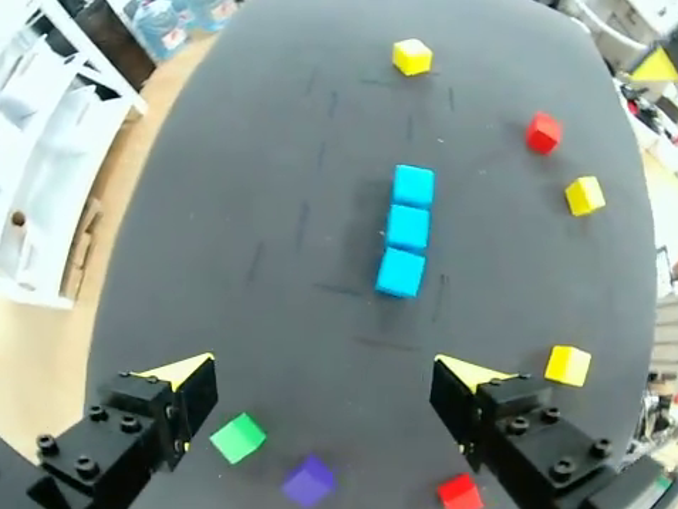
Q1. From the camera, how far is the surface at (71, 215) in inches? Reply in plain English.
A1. The surface at (71, 215) sits about 38.6 inches away.

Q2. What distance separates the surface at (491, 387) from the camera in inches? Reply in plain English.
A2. Estimated at 2.7 inches.

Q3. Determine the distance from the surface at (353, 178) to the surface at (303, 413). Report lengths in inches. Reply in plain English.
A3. I get 8.5 inches.

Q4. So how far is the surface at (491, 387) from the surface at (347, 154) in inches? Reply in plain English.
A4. approx 9.9 inches

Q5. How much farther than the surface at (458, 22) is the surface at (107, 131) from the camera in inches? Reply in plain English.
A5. The surface at (107, 131) is 29.8 inches farther back.

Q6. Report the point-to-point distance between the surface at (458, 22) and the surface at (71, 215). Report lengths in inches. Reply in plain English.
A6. Approximately 62.7 inches.

